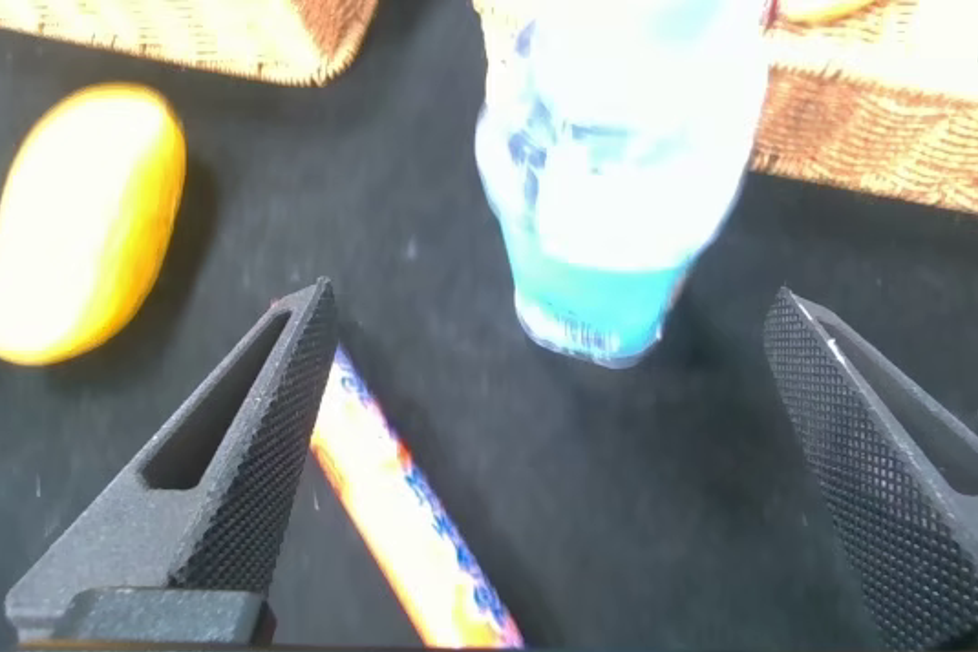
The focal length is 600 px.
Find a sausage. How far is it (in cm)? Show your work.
Position in the image: (404, 530)
Endpoints: (362, 539), (433, 495)
Size in the image = sqrt((433 - 362)**2 + (539 - 495)**2) = 84 px
Physical size ~ 2.9 cm
Distance from the camera = focal length * physical size / size in the image = 600 * 2.9 / 84 = 20.7 cm
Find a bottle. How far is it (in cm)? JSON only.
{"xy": [620, 165], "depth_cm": 11.4}
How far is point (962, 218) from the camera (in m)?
0.235
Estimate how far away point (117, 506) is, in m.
0.076
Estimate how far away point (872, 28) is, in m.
0.260
